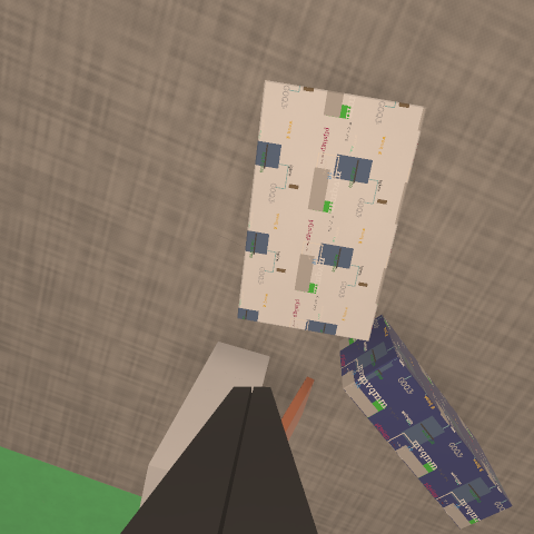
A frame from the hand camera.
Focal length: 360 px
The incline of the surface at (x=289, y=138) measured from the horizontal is 0°.
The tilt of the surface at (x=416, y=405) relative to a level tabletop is 0°.
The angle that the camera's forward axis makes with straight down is 20°.
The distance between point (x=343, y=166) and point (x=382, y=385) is 0.15 meters.
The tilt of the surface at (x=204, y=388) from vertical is 0°.
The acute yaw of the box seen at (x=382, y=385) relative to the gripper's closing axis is 51°.
